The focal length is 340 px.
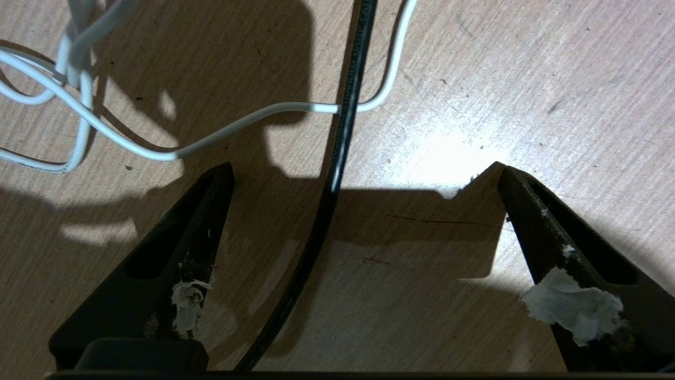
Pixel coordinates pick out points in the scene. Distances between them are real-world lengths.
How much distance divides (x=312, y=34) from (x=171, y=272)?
89 mm

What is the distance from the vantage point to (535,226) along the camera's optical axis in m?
0.101

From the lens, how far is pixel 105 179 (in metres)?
0.133

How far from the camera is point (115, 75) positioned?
0.404 ft

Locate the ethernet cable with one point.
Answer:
[337, 153]

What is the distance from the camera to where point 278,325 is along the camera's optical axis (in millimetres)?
138

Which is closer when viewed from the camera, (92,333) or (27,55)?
(92,333)

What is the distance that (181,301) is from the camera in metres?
0.079

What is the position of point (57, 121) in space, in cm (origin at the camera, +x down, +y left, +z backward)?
(-2.8, 10.5, -12.6)

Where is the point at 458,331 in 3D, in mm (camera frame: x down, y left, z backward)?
(59, -52, -147)

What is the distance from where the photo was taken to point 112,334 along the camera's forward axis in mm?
63

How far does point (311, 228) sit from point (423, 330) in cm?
6.6

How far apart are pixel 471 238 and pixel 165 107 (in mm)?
128

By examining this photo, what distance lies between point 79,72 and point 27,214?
2.56 inches

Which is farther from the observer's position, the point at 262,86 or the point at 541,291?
the point at 262,86

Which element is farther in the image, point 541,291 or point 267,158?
point 267,158

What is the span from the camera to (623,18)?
0.119 metres

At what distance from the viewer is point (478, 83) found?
125 millimetres
